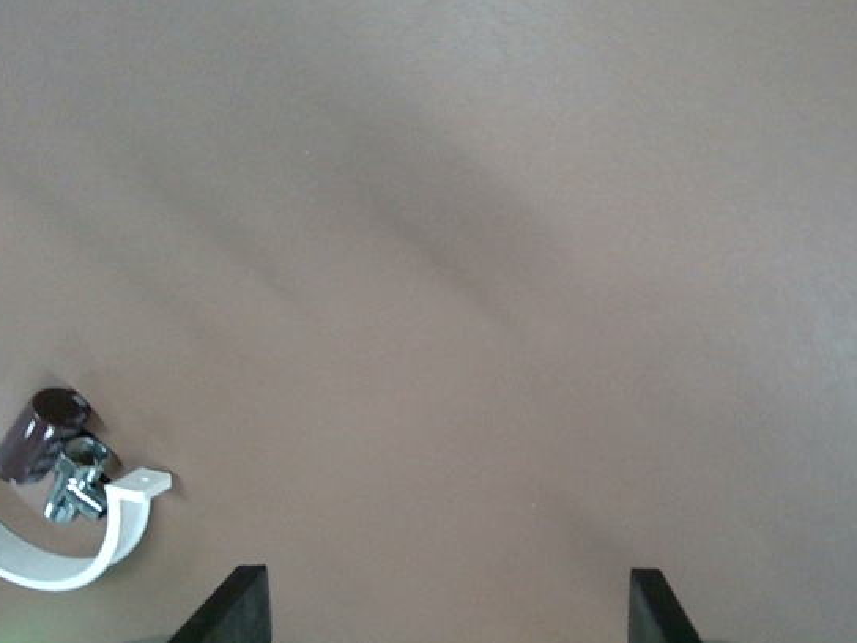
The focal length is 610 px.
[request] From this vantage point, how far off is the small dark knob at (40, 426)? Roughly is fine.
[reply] About 34 cm.
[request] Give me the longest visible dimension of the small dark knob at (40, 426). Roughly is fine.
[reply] About 7 cm.
